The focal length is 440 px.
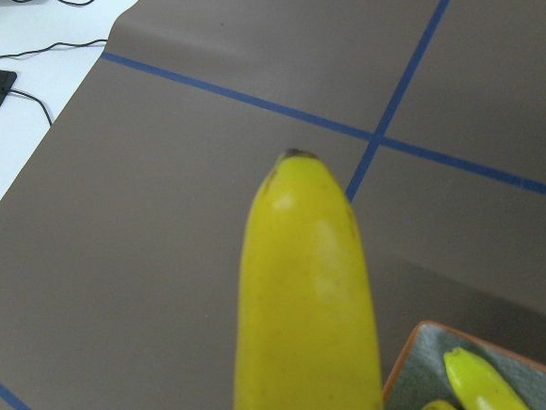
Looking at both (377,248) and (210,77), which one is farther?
(210,77)

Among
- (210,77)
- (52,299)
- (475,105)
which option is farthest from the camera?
(210,77)

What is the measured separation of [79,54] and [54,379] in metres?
0.570

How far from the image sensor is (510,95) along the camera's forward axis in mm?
428

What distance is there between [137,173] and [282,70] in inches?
8.14

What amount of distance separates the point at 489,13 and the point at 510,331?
1.079 ft

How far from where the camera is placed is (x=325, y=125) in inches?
18.40

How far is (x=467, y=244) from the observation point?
38.9 centimetres

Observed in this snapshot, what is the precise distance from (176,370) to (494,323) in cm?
28.5

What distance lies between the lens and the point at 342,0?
0.523m

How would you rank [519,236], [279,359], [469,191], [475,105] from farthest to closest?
1. [475,105]
2. [469,191]
3. [519,236]
4. [279,359]

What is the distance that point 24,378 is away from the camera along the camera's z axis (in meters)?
0.450

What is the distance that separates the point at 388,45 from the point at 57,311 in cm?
46.4

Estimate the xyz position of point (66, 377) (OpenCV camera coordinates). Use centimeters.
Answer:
(-20.9, 17.5, 43.9)

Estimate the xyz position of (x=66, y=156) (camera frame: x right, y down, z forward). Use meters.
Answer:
(-0.260, -0.061, 0.545)

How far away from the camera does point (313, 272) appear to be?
0.116 m

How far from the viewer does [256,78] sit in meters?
0.513

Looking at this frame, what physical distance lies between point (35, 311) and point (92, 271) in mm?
78

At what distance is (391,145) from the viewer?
440mm

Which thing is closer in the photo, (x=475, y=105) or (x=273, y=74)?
(x=475, y=105)

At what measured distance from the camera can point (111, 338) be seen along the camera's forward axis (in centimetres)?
44.2

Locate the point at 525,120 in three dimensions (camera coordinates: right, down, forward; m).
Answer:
(0.239, -0.080, 0.415)

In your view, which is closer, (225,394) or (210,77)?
(225,394)
